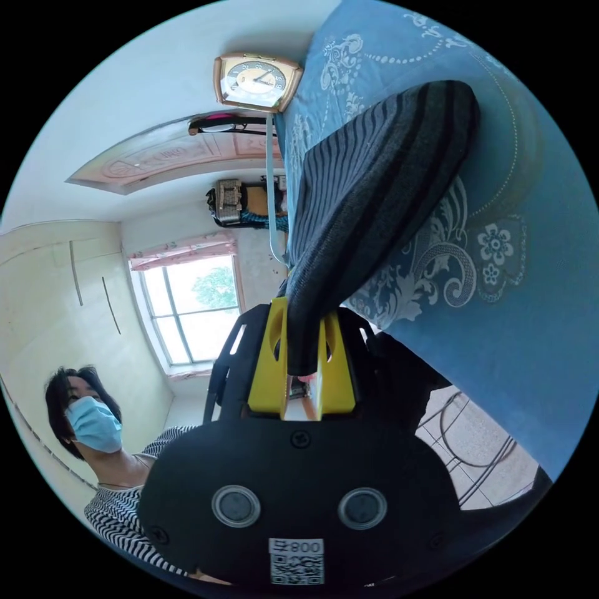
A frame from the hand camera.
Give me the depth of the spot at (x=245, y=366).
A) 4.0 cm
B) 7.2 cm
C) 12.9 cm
B
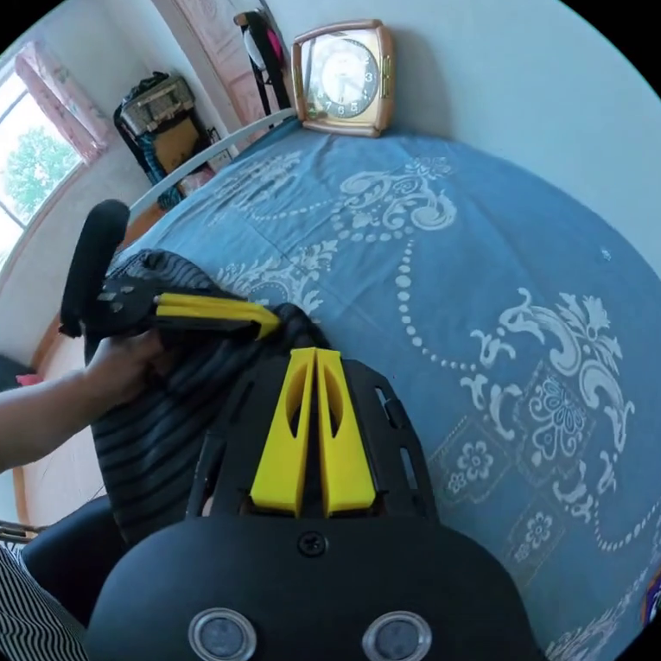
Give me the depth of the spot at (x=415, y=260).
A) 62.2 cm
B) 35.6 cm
B
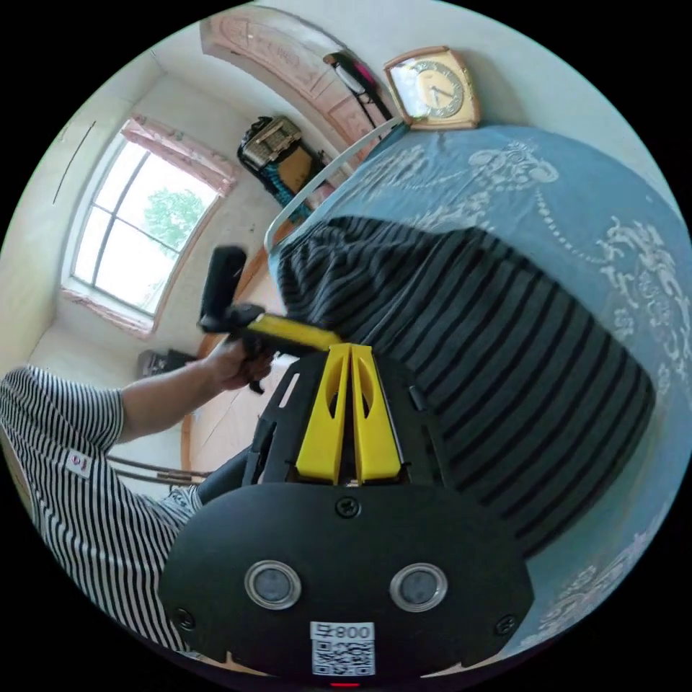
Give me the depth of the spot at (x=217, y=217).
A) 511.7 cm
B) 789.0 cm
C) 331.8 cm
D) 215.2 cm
D
